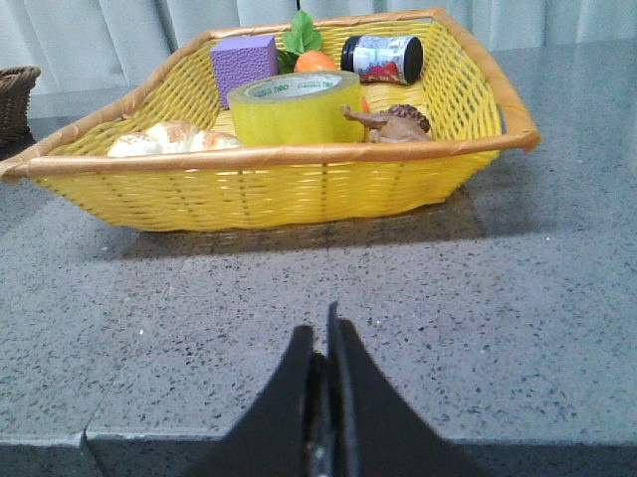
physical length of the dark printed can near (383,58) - 3.5 in
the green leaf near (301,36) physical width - 1.5 in
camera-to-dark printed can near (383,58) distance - 20.4 in
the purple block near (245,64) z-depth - 19.8 in
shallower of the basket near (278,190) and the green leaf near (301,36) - The basket
